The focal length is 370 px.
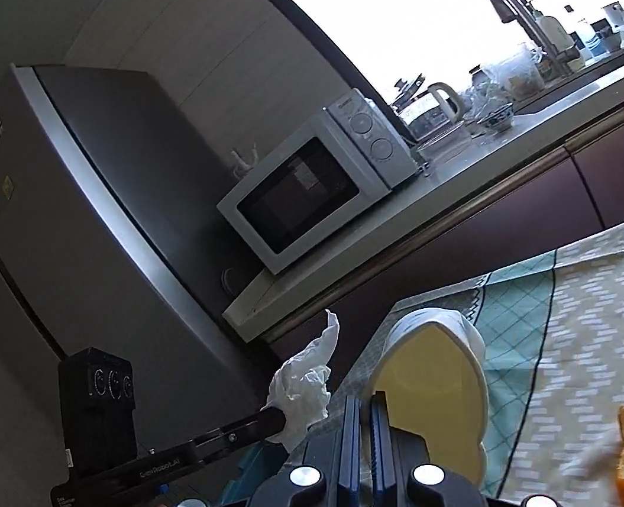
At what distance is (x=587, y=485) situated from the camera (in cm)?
11.8

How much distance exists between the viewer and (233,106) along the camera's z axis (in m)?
1.214

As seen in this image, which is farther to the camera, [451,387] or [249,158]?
[249,158]

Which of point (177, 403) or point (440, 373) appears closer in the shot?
point (440, 373)

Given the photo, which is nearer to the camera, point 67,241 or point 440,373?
point 440,373

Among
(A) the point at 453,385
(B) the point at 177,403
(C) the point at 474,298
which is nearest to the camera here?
(A) the point at 453,385

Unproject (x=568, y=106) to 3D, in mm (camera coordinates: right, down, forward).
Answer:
(426, -282, 481)

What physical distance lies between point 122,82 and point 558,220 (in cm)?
131.6

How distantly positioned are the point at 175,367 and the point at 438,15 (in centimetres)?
136.2

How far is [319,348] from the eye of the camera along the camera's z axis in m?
0.241

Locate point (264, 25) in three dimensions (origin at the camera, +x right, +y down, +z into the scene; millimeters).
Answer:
(-194, -817, 1101)

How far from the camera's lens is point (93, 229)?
69.2 cm

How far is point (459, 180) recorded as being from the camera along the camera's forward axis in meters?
0.573

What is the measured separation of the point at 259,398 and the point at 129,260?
40.9 cm

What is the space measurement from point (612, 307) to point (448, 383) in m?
0.199

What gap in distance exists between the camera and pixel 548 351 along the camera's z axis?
0.745 ft

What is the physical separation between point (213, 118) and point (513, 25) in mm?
1121

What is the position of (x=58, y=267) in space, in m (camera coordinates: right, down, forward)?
(-0.644, 0.003, 0.756)

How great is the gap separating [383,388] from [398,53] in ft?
4.227

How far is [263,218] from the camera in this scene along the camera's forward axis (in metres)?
0.916

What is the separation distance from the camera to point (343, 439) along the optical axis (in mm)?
93

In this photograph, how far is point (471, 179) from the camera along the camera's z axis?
56.6cm

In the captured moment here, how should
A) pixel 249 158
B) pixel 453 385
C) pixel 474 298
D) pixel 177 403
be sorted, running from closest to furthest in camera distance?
pixel 453 385
pixel 474 298
pixel 177 403
pixel 249 158
